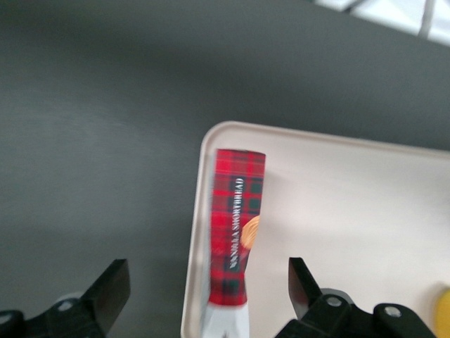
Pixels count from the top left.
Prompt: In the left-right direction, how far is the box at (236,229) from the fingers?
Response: Right: 0.020 m

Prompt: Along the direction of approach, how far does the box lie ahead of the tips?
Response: Approximately 0.051 m

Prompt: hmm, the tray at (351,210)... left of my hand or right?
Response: Right

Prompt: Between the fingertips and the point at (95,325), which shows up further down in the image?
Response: The point at (95,325)

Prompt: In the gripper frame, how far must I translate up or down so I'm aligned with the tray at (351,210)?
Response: Down: 0.023 m

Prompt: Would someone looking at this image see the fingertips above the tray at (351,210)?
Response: No

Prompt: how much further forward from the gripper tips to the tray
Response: Approximately 0.168 m

